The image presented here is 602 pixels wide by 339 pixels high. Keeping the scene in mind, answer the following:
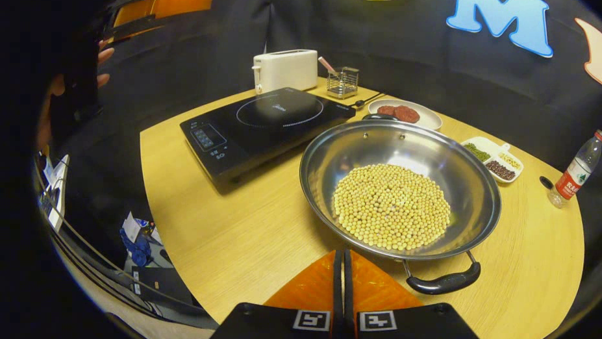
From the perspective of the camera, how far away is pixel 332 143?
30.3cm

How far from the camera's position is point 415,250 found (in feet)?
0.663

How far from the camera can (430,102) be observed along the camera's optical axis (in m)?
0.587

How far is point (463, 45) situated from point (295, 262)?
76.3cm

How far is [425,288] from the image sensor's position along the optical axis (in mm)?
121

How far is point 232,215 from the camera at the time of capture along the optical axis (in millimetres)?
276

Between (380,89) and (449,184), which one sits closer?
(449,184)

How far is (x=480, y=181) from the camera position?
0.210 meters

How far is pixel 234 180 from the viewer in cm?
33.4

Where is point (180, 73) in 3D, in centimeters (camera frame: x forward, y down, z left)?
(98.5, -63.8, 77.6)

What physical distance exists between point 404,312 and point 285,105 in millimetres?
472

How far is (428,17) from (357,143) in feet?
1.990

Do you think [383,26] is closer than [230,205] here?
No

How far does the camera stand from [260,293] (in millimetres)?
184

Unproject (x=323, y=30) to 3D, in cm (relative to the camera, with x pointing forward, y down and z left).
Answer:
(72.6, -69.0, -6.1)

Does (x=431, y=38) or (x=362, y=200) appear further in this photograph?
(x=431, y=38)

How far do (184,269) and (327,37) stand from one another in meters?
0.982

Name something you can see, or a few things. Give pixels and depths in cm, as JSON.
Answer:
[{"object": "bean-filled pot", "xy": [399, 188], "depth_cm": 28.3}]
